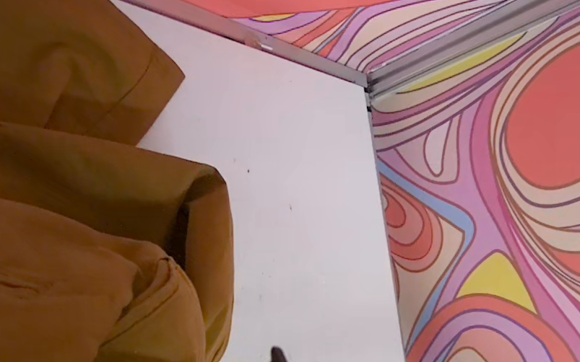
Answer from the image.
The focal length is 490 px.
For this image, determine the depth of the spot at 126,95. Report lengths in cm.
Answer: around 47.5cm
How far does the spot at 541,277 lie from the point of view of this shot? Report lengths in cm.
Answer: around 64.0cm
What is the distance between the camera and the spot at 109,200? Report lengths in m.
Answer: around 0.388m
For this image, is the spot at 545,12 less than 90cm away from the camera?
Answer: yes
